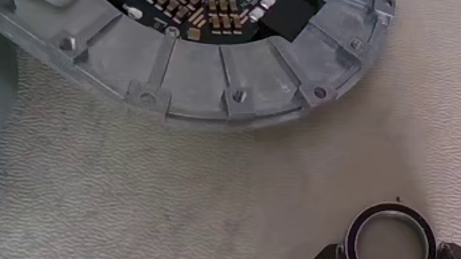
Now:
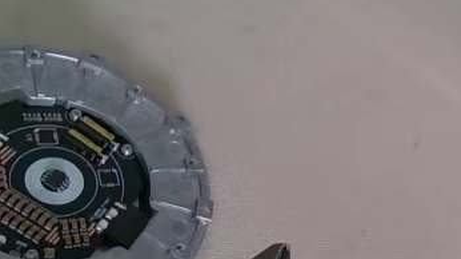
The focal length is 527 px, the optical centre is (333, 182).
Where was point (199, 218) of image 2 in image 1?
[377, 13]
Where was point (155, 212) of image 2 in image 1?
[322, 3]
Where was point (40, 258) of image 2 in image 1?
[183, 37]
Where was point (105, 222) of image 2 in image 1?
[261, 10]
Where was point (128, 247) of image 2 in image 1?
[290, 39]
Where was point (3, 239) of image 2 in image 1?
[138, 13]
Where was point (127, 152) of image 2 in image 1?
out of view
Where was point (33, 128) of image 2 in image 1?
out of view
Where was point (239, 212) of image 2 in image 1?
[426, 18]
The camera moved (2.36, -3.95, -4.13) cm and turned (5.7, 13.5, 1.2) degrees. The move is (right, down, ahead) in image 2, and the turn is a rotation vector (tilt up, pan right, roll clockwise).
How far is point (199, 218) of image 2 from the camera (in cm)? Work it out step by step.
Same point in image 1: (377, 13)
Lens distortion: small
With the camera's turn undone = (377, 13) rotated by (-5.7, -13.5, -1.2) degrees = (250, 69)
Disparity in y = 69 - 218 = -149 px
Pixels from centre = 69 - 182 = -113 px
Depth = (focal length * move down - pixels from centre * move ahead) / disparity = (527 * (-3.95) - (-113) * (-4.13)) / (-149) = (-2081.65 - 466.69) / (-149) = -2548.34 / (-149) = 17.1 cm
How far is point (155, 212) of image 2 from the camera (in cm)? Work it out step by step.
Same point in image 1: (322, 3)
Lens distortion: small
With the camera's turn undone = (322, 3) rotated by (-5.7, -13.5, -1.2) degrees = (194, 57)
Disparity in y = 57 - 212 = -155 px
Pixels from centre = 57 - 182 = -125 px
Depth = (focal length * move down - pixels from centre * move ahead) / disparity = (527 * (-3.95) - (-125) * (-4.13)) / (-155) = (-2081.65 - 516.25) / (-155) = -2597.9 / (-155) = 16.8 cm
